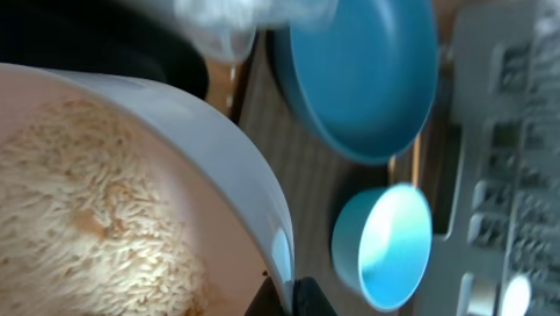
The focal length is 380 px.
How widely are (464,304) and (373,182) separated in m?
0.184

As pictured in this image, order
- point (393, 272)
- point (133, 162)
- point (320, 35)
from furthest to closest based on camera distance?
point (393, 272), point (320, 35), point (133, 162)

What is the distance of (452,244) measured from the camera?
449 mm

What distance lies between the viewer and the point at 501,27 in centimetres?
46.6

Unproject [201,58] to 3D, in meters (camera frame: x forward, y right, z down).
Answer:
(0.233, -0.048, -0.061)

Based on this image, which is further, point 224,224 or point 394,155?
point 394,155

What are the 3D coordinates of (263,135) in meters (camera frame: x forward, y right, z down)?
(0.315, -0.013, -0.019)

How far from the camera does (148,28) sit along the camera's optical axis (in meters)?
0.219

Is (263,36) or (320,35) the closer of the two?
(263,36)

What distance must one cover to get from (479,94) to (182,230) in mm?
454

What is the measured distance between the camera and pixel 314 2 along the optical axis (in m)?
0.213

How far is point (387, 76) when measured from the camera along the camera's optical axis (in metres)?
0.398

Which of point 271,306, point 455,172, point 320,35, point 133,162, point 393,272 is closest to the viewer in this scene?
point 271,306

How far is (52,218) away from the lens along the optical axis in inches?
4.72

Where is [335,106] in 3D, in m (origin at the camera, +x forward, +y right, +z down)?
(0.363, 0.054, -0.050)

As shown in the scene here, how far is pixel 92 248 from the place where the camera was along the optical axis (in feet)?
0.407

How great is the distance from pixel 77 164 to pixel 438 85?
459 mm

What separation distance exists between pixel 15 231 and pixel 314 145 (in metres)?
0.264

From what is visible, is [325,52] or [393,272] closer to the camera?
[325,52]

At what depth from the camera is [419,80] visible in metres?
0.389

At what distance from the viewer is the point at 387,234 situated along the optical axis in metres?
0.417

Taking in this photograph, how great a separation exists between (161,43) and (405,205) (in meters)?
0.292

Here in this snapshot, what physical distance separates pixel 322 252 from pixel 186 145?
31.0cm
